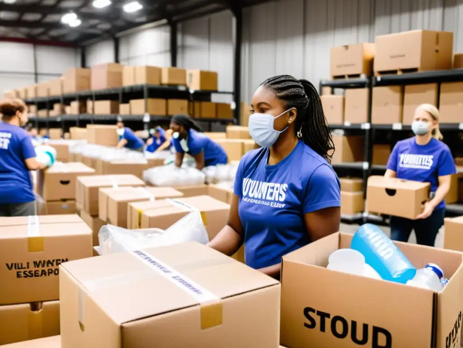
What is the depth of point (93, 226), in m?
3.389
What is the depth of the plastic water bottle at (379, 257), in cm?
126.2
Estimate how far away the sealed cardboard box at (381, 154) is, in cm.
605.5
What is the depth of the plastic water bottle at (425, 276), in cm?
115.0
